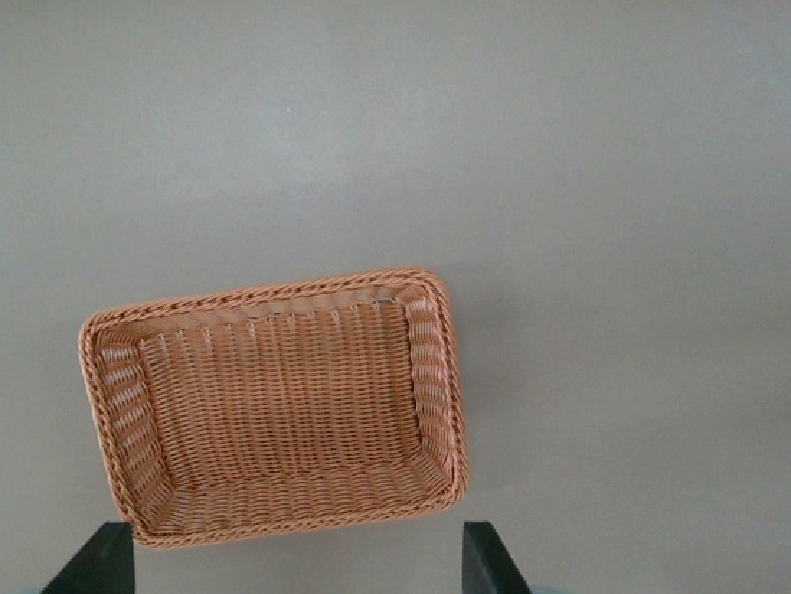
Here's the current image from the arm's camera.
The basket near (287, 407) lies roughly 418mm from the fingertips.
